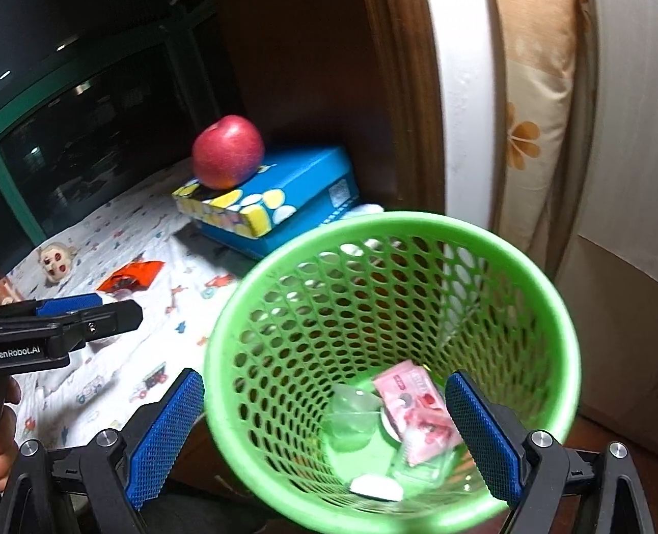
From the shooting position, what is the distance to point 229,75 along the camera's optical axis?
2.241 feet

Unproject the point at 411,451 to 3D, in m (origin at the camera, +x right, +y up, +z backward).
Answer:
(0.098, -0.216, -0.314)

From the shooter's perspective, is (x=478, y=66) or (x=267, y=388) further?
(x=478, y=66)

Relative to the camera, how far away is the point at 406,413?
35.0 centimetres

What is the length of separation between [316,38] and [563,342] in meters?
0.375

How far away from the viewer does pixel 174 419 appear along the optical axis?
0.275 feet

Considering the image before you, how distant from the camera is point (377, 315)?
1.197 ft

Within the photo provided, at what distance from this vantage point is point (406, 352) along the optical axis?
40.1cm

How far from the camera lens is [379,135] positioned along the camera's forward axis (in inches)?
12.81

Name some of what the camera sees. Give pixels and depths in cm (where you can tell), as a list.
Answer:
- green mesh basket [551, 303]
- white lid [376, 486]: 26.9 cm
- pink wrapper [416, 410]: 34.8 cm

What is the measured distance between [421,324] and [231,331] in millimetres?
226

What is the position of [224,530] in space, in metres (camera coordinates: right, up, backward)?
(-0.154, -0.388, -0.323)

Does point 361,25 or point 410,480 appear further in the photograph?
point 410,480

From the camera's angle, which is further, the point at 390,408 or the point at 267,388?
the point at 390,408

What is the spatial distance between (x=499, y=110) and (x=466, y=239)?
0.407 meters

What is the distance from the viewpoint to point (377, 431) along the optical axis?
13.79 inches

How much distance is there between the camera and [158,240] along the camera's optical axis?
0.513 meters

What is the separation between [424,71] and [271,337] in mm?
321
